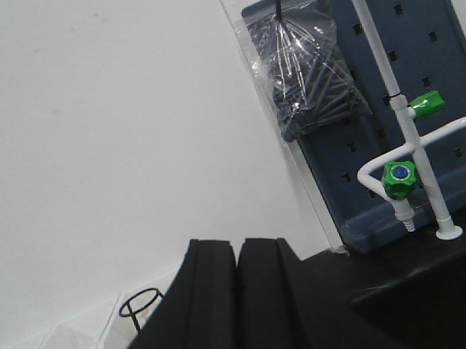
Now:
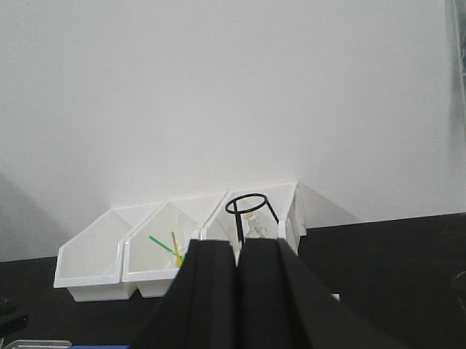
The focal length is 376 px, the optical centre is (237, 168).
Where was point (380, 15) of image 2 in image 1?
[215, 111]
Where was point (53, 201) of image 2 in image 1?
out of view
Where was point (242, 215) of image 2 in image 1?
[137, 315]
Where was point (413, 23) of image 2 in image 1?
[241, 113]
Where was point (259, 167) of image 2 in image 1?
[145, 261]
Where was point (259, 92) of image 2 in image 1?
[130, 192]
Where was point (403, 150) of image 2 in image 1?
[264, 212]
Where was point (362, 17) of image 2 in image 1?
[201, 114]
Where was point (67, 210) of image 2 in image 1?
out of view
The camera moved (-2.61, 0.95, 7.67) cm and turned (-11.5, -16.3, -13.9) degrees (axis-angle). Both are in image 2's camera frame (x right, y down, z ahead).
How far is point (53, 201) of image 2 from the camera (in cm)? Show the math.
Match in image 1: out of view, so can't triangulate
Depth ~ 98.7 cm
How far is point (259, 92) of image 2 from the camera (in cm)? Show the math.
Match in image 1: (130, 192)
Lens distortion: small
With the camera's turn undone = (130, 192) rotated by (11.5, 16.3, 13.9) degrees = (245, 104)
Parallax in x = 245 - 259 = -14 px
Pixels from centre = 245 - 237 = 8 px
Depth = (focal length * move right - pixels from centre * move ahead) / parallax = (376 * (-2.61) - 8 * 7.67) / (-14) = (-981.36 - 61.36) / (-14) = -1042.72 / (-14) = 74.5 cm
